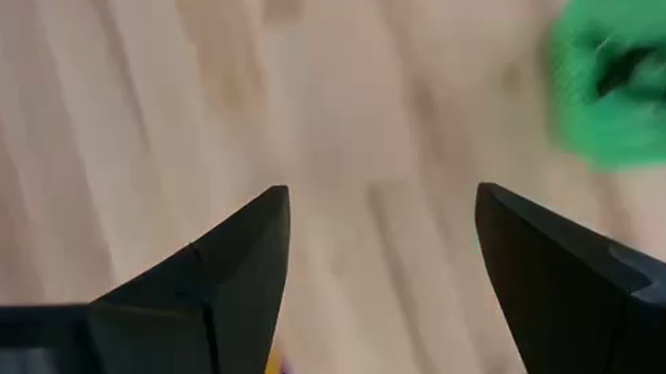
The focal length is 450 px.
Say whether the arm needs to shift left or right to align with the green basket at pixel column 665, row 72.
Right

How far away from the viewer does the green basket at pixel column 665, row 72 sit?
13.2 inches

